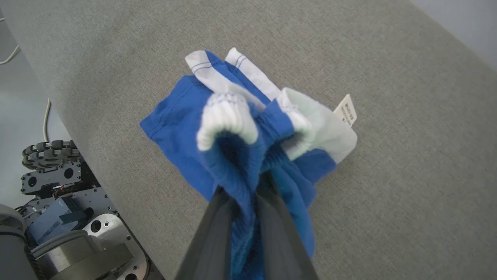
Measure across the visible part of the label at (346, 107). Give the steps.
Real size: about 2.4 cm
Opposite edges: (340, 102), (356, 115)
Apparent size = sqrt((356 - 340)^2 + (115 - 102)^2) = 21 px
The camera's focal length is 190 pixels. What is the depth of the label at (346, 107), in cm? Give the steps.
Distance = focal length * real size / apparent size = 190 * 2.4 / 21 = 21.7 cm
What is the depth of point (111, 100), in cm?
24.9
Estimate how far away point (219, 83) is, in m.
0.206
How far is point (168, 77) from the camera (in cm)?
23.8
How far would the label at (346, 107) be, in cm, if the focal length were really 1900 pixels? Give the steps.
Distance = focal length * real size / apparent size = 1900 * 2.4 / 21 = 217.1 cm
